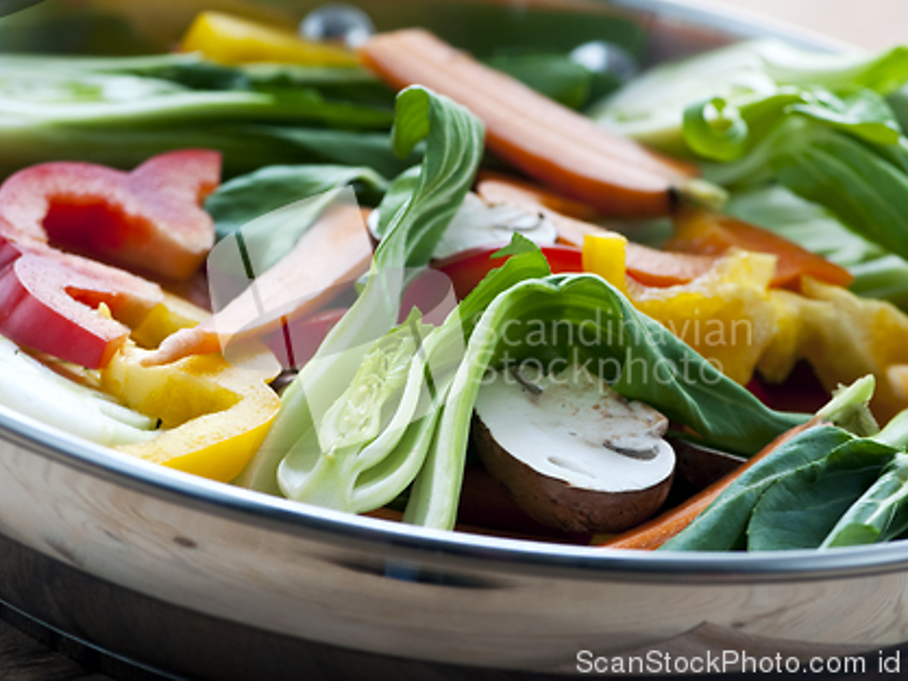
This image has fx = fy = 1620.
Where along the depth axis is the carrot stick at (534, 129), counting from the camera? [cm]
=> about 51.6 centimeters
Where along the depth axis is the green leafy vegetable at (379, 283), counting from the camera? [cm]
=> about 39.8 centimeters
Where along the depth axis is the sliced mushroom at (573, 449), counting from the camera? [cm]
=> about 37.4 centimeters
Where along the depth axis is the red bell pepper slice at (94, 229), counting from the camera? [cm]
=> about 45.8 centimeters
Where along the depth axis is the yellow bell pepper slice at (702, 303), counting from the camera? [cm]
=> about 42.6 centimeters
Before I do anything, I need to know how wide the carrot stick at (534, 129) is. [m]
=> about 0.024 meters
